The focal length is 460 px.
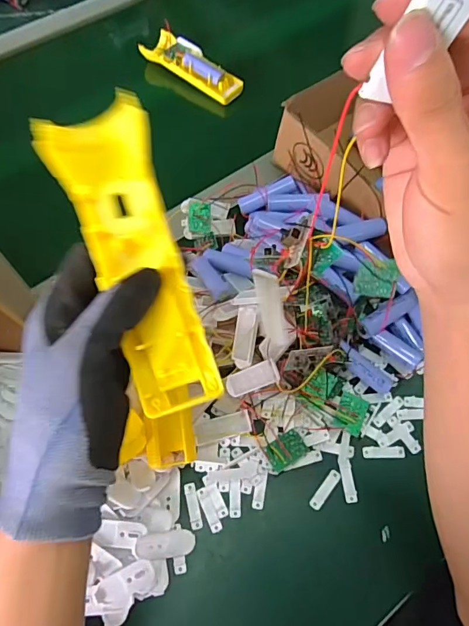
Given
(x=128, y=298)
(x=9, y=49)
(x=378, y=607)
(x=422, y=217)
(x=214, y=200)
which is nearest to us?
(x=422, y=217)

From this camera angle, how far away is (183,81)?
0.634 metres

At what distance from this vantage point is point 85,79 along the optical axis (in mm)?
901

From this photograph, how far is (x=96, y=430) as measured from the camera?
213mm

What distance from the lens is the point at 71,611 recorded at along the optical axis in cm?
24.8

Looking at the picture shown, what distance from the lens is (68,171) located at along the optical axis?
23.6 cm

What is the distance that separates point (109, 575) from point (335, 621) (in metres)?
0.184

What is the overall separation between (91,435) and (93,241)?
0.314 feet

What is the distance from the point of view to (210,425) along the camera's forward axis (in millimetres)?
417

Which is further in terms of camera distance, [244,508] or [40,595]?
[244,508]

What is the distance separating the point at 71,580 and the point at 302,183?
426 millimetres

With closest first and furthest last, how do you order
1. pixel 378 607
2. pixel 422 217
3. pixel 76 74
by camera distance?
pixel 422 217
pixel 378 607
pixel 76 74

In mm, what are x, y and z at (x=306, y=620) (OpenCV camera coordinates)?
(58, 245, 363)

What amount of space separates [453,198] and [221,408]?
30.7 cm

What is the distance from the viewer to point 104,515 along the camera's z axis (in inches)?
14.78

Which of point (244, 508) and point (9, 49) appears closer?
point (244, 508)

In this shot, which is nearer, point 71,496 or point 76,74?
point 71,496

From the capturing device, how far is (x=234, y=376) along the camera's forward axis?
0.409 metres

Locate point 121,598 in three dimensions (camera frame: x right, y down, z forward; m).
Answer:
(-0.088, 0.222, 0.355)

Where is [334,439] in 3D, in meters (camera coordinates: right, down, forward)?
(0.091, 0.115, 0.414)

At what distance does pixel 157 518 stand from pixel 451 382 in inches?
10.40

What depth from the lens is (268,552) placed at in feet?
1.256
